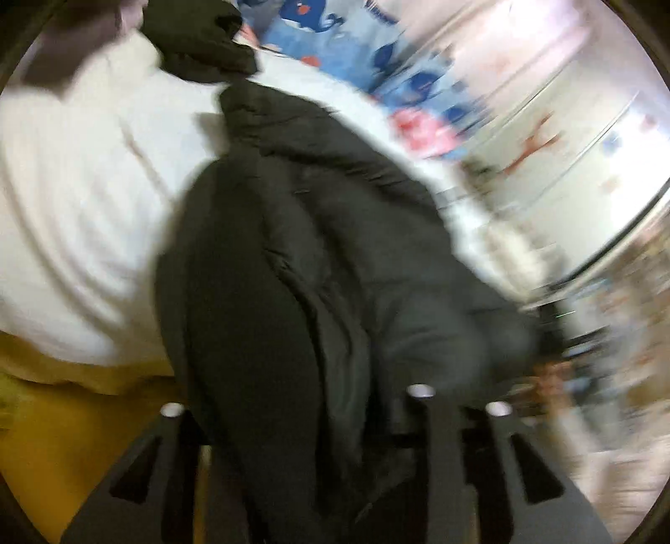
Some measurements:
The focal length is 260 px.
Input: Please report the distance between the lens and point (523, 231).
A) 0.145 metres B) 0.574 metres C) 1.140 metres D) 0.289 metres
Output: C
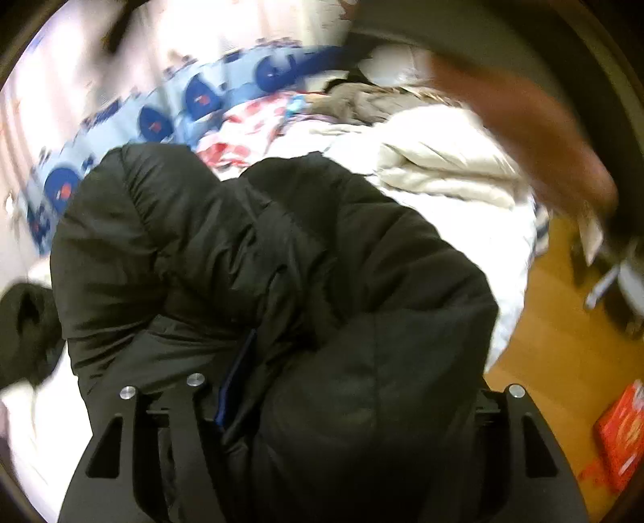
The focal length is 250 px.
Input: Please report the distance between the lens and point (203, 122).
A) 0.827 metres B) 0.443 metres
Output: A
